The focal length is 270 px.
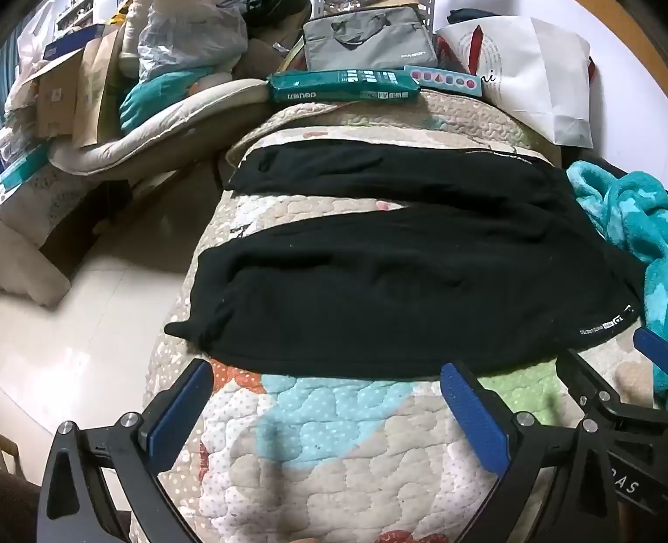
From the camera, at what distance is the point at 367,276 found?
7.79 inches

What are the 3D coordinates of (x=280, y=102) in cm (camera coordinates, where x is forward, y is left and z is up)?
(49.0, 11.2, 36.6)

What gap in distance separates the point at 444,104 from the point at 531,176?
12.49 inches

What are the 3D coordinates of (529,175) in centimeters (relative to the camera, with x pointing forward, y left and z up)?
(31.3, -30.0, 15.0)

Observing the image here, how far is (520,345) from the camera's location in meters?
0.157

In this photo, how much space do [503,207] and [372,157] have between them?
174 mm

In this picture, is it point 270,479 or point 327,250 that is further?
point 327,250

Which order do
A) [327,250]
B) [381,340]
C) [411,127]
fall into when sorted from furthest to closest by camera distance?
[411,127] → [327,250] → [381,340]

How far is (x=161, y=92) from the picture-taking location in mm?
399

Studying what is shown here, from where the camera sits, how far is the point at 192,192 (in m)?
1.007

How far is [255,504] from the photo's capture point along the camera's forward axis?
0.097 m

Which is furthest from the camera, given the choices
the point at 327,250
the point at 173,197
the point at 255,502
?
the point at 173,197

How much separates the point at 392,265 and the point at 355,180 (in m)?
0.129

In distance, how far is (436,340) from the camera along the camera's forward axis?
0.166 meters

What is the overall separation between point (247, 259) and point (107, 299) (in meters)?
0.761

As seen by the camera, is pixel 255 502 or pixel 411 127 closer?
pixel 255 502

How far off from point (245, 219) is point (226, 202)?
83 mm

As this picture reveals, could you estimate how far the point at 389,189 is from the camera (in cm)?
27.7

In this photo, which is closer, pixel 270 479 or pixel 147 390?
pixel 270 479

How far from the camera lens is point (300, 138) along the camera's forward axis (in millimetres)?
424

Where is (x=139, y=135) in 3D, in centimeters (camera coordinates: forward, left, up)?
(40.7, 41.1, 29.7)

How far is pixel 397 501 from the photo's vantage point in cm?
9.8

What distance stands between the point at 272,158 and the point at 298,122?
205 mm
